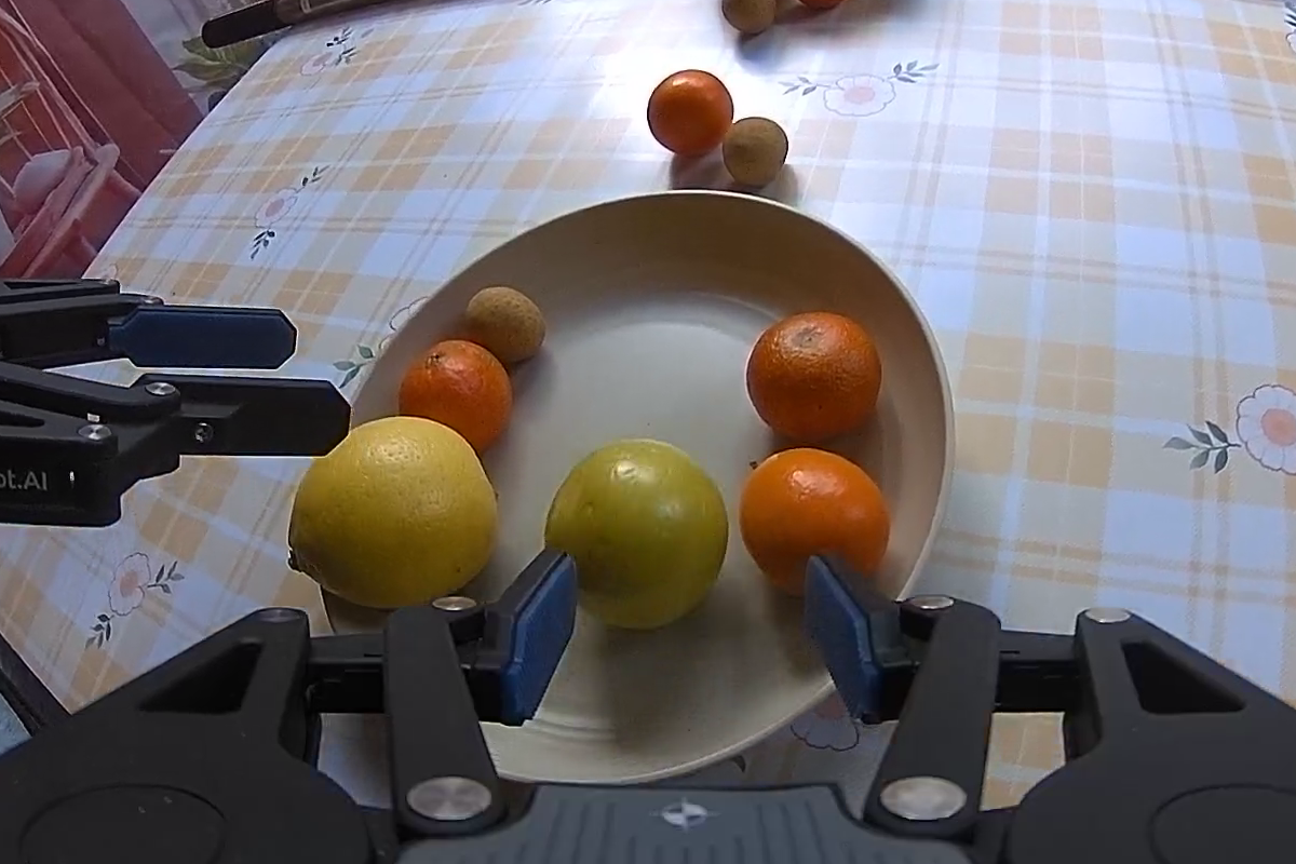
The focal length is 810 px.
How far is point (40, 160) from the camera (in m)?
0.658
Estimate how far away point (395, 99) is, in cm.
44.3
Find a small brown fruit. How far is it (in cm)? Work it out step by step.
Pixel: (501, 315)
Opposite edges: (471, 298), (539, 347)
Apparent size = √((539 − 471)² + (347 − 298)²) = 84 px
True size ≈ 2.9 cm
Distance from the camera = focal length × true size / apparent size = 810 × 2.9 / 84 = 28.0 cm
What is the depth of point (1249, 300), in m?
0.219
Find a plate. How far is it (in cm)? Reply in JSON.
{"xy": [657, 292], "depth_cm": 28.4}
